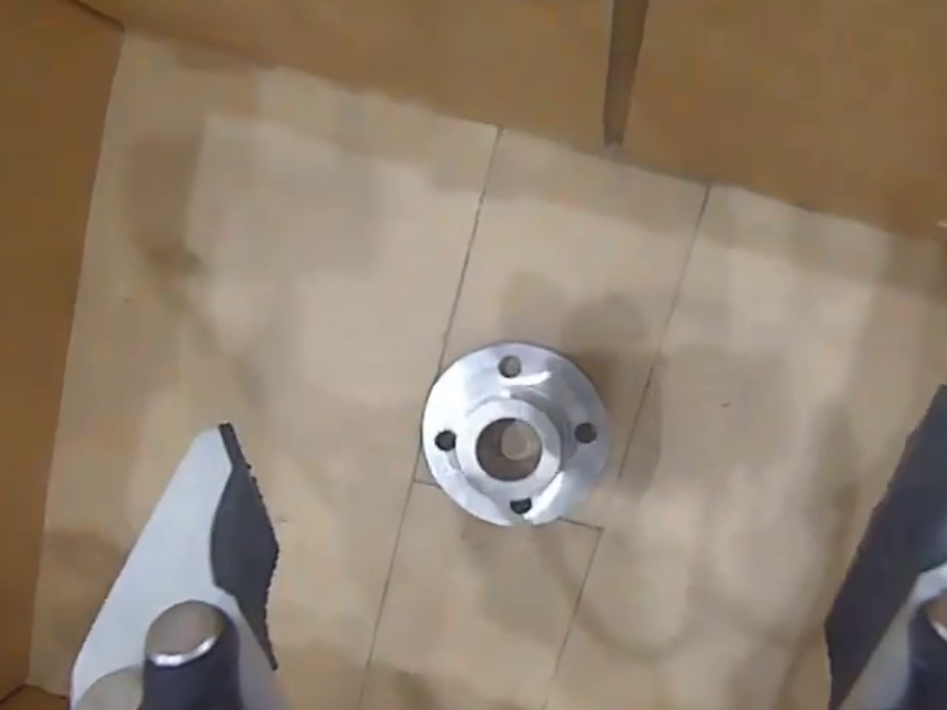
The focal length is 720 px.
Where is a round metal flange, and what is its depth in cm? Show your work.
Location: (516, 421)
Edges: (423, 433), (609, 433)
Size in pixels = 609 − 423 = 186 px
Actual size ≈ 5.5 cm
Depth = focal length × actual size / size in pixels = 720 × 5.5 / 186 = 21.3 cm
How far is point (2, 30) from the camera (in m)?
0.17
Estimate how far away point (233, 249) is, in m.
0.21
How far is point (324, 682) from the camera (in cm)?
23.4
